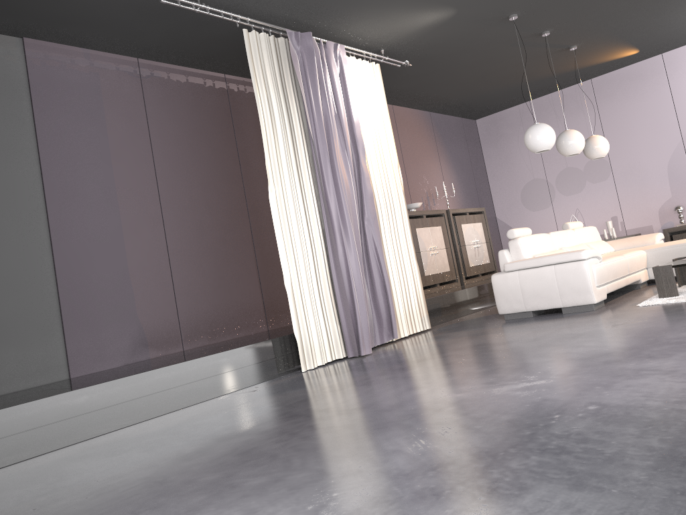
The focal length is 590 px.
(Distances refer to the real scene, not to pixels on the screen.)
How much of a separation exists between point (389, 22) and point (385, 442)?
4428 mm

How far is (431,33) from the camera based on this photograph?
6152 millimetres

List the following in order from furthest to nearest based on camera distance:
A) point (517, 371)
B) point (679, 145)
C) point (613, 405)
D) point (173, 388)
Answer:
point (679, 145) → point (173, 388) → point (517, 371) → point (613, 405)

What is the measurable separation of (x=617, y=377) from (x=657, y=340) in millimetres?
858

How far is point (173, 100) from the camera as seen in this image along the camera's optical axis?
18.6 ft

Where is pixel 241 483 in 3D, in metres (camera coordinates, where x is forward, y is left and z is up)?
(2.09, 0.36, -0.90)

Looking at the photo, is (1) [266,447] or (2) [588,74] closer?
(1) [266,447]

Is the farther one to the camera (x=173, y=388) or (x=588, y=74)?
(x=588, y=74)

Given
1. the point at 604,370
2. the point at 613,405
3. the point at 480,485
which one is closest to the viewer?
the point at 480,485

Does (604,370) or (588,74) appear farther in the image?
(588,74)

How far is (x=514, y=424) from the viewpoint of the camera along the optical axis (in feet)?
7.20

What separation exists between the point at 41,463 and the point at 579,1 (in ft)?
19.9

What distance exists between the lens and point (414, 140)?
8749mm

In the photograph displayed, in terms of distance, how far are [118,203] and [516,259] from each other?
12.2 feet

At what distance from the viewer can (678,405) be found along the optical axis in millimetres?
2062

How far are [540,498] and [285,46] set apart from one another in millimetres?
4474

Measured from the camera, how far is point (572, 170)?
30.6 ft

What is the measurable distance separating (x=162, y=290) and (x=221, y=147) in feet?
5.30

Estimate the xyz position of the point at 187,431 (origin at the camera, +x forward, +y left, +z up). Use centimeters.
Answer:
(319, 84, -109)

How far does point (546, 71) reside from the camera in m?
8.25

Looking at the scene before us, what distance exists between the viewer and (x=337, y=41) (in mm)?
5921

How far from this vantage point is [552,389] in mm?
2627

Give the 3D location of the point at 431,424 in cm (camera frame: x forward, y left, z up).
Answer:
(242, -36, -80)
